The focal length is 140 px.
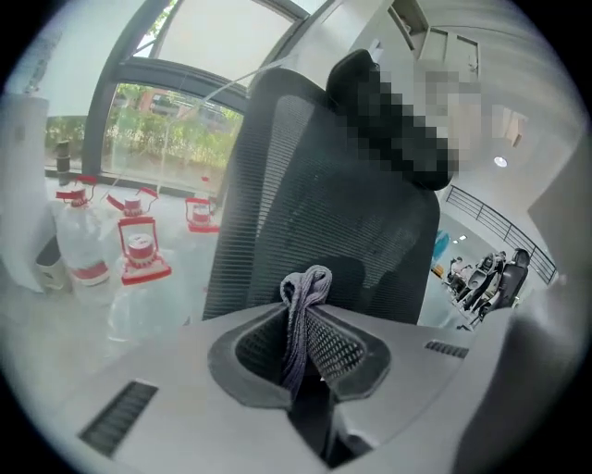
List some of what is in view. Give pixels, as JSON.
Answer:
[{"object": "mesh", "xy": [324, 214]}, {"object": "folded grey cloth", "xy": [306, 287]}]

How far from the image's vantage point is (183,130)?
1.921 feet

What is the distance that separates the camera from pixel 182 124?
0.559 metres

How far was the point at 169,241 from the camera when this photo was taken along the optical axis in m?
0.405
